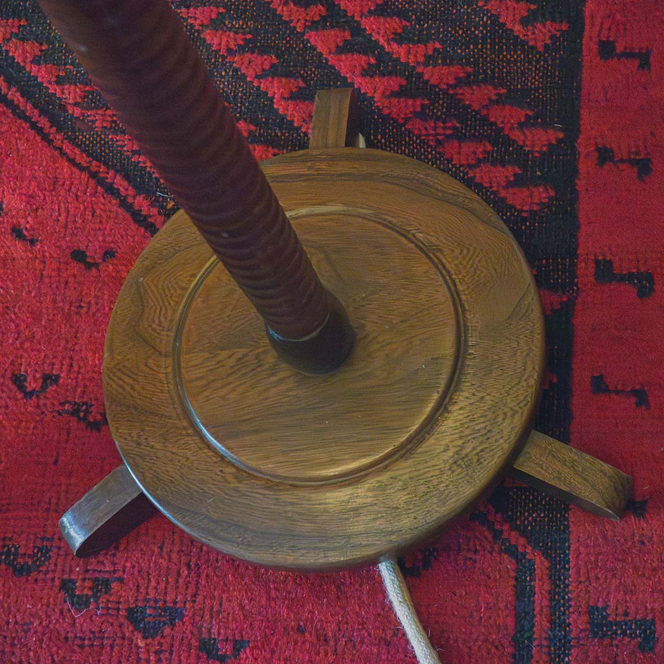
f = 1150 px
[request] I'd like to know the width of the raised wooden disc at <342, 421>.
[reply] Roughly 261 millimeters.
[request] Estimate the camera's range to the raised wooden disc at <342, 421>.
[reply] Roughly 663 millimeters.
[request] Find the distance between the wooden foot at <572, 476> and the raised wooden disc at <342, 421>.
[reply] Roughly 138 millimeters.
